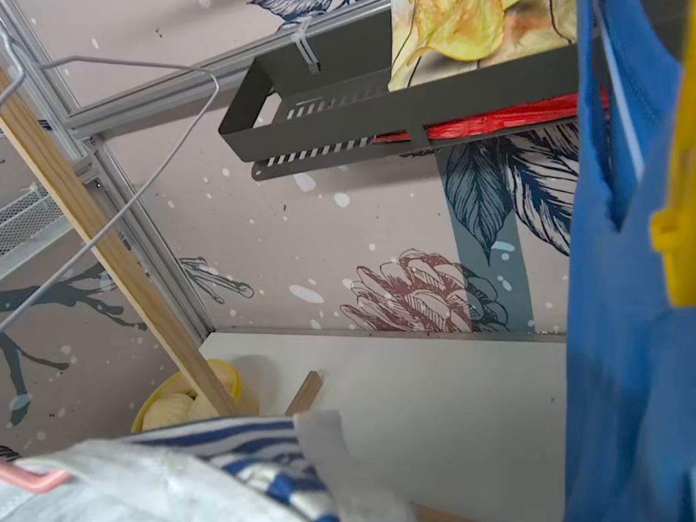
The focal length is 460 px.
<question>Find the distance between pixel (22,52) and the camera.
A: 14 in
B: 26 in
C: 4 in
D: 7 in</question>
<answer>B</answer>
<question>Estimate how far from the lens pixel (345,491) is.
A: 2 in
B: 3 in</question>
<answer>B</answer>
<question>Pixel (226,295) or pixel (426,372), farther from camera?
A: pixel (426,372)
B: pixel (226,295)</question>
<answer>B</answer>
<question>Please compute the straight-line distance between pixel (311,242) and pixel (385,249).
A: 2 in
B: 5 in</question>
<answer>B</answer>
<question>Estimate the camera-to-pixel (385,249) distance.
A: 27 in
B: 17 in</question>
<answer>A</answer>
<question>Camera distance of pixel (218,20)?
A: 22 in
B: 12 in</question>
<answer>A</answer>
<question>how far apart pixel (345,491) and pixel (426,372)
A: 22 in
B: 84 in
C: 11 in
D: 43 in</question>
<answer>A</answer>
